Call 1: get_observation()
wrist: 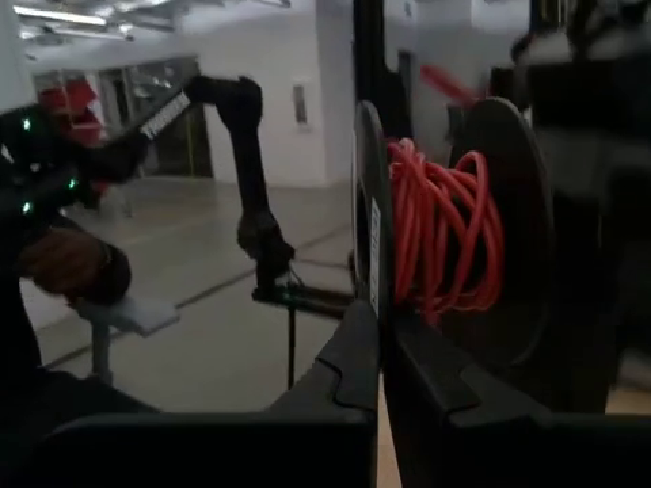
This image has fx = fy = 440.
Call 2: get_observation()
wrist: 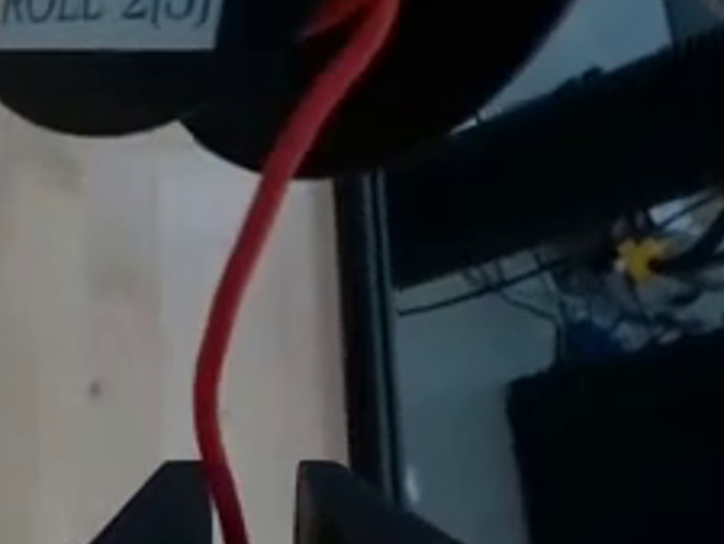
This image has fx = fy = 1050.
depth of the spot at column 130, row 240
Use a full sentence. Measured from the camera, the spot at column 130, row 240 is 0.438 m away.
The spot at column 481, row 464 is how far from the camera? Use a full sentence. The depth of the spot at column 481, row 464 is 2.193 m.
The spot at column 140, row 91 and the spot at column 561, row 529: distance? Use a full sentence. The actual distance between the spot at column 140, row 91 and the spot at column 561, row 529 is close to 2.237 m.
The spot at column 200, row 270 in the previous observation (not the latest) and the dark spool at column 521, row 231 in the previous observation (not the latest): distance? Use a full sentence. The segment joining the spot at column 200, row 270 in the previous observation (not the latest) and the dark spool at column 521, row 231 in the previous observation (not the latest) has a length of 3.199 m.
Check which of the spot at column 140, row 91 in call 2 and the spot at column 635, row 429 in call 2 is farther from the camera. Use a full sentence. Of the spot at column 140, row 91 in call 2 and the spot at column 635, row 429 in call 2, the one farther from the camera is the spot at column 635, row 429 in call 2.
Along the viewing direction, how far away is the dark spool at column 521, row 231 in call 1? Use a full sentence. The dark spool at column 521, row 231 in call 1 sits 0.115 m from the camera.
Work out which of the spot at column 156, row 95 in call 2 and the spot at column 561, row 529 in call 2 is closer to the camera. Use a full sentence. Between the spot at column 156, row 95 in call 2 and the spot at column 561, row 529 in call 2, the one that comes first in depth is the spot at column 156, row 95 in call 2.
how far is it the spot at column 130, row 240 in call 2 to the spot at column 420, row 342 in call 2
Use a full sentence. The straight-line distance between the spot at column 130, row 240 in call 2 and the spot at column 420, row 342 in call 2 is 1.727 m.
